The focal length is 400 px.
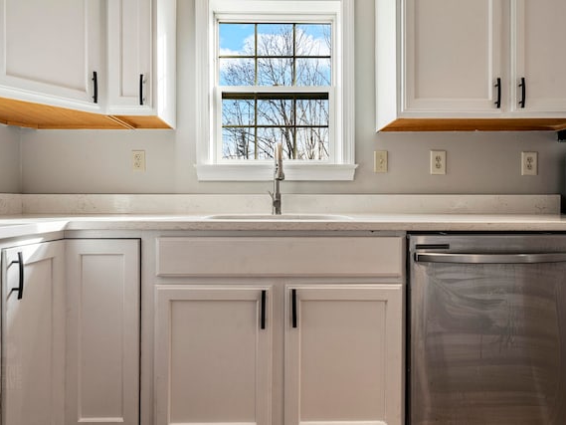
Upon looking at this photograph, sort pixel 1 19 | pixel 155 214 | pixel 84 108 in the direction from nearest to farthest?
1. pixel 1 19
2. pixel 84 108
3. pixel 155 214

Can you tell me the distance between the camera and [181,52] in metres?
2.08

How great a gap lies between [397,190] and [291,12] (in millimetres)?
1107

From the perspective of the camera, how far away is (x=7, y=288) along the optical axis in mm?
1184

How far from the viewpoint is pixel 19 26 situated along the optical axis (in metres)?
1.49

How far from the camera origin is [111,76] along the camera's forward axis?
173cm

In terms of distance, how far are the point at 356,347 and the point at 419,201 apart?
37.1 inches

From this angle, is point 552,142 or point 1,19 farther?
point 552,142

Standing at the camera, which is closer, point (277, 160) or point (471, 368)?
point (471, 368)

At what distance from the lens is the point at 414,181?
2.13 meters

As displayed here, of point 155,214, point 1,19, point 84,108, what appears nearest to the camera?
point 1,19

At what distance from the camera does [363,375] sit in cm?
146

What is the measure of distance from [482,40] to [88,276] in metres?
1.87

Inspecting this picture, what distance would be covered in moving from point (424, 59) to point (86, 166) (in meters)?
1.71

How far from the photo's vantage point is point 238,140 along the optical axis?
2.23 metres

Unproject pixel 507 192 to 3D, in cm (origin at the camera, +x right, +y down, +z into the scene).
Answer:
(117, -10, 213)

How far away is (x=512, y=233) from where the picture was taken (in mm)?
1459

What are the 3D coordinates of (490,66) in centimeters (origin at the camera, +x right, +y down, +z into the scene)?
(90, -63, 177)

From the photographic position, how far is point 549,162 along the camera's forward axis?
6.98 ft

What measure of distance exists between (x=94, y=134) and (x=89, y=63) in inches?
18.6

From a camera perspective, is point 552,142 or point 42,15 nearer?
point 42,15

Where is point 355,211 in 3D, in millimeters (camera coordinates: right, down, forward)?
(375, -5, 2100)

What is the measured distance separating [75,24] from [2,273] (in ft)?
3.45
